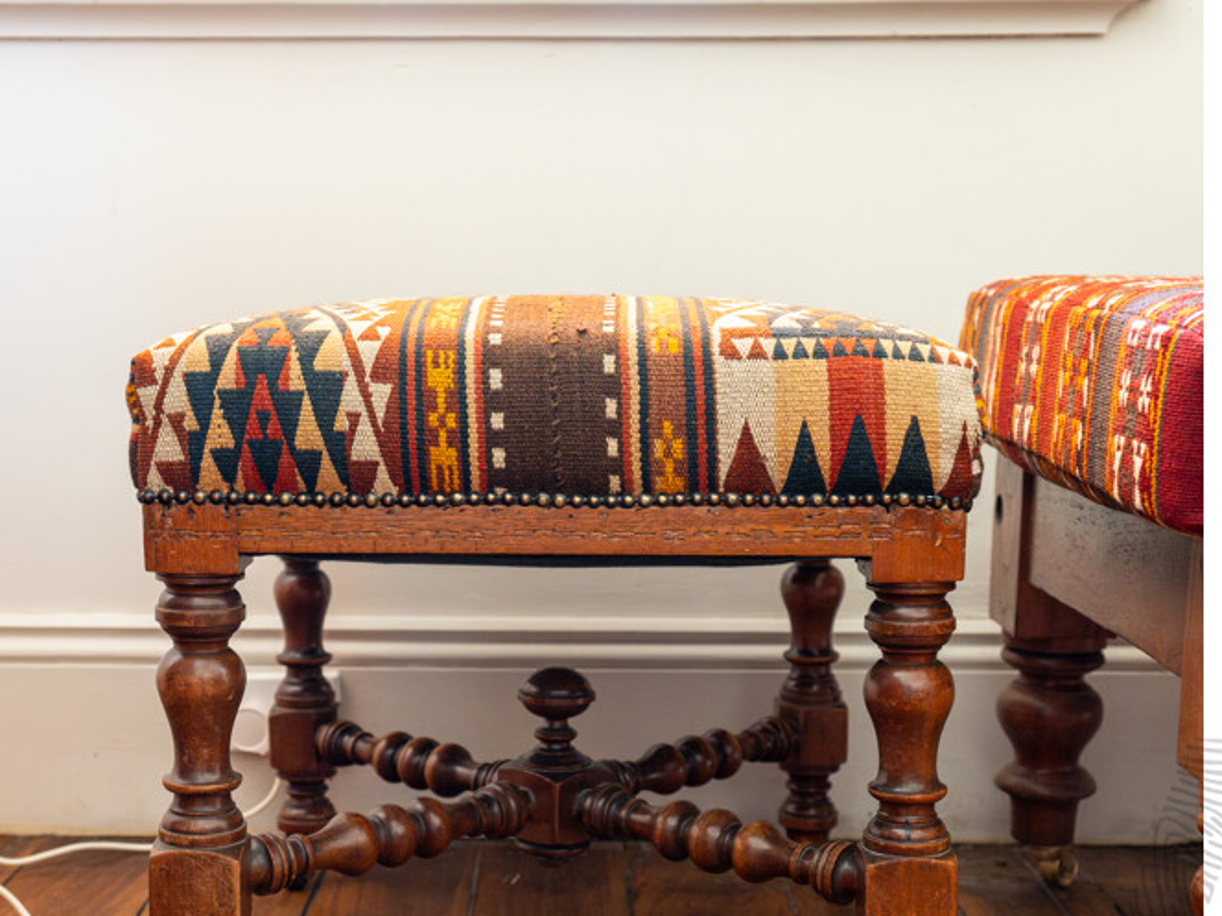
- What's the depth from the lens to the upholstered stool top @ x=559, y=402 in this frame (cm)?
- 123.8 centimetres, roughly.
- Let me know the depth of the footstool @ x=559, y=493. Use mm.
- Depth: 1250 millimetres.
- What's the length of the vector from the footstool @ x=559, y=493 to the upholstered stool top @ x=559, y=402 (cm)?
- Around 5.6 centimetres, point to point.
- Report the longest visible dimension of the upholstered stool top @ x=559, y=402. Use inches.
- Maybe 20.2 inches.
